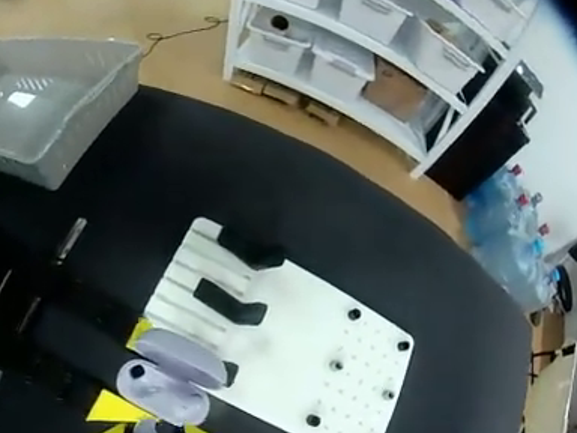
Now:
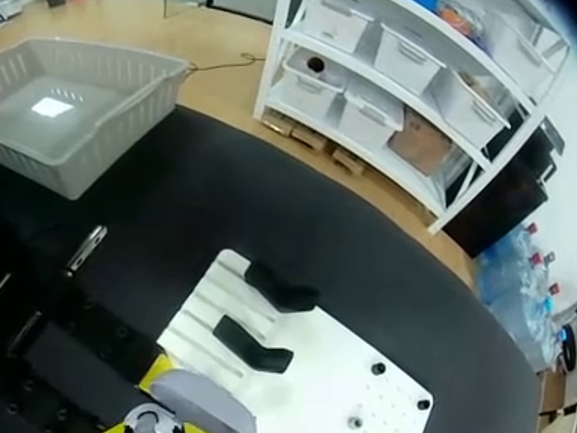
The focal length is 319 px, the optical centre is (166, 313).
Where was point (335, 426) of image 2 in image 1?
[317, 369]
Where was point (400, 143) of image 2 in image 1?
[374, 92]
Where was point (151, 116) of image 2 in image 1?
[116, 100]
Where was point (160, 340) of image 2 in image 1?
[147, 308]
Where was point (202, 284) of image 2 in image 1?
[179, 252]
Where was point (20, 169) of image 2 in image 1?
[0, 168]
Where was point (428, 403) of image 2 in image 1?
[409, 344]
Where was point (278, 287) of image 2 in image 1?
[251, 248]
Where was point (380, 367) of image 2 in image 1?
[356, 312]
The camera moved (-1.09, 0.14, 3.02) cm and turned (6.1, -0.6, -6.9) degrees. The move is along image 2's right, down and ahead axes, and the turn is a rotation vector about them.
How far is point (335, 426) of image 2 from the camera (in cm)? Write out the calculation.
In image 1: (317, 369)
Lens distortion: too large to triangulate
Depth by eye ≈ 24.9 cm
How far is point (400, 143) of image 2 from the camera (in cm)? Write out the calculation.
In image 1: (374, 92)
Lens distortion: too large to triangulate
Depth by eye ≈ 109.3 cm
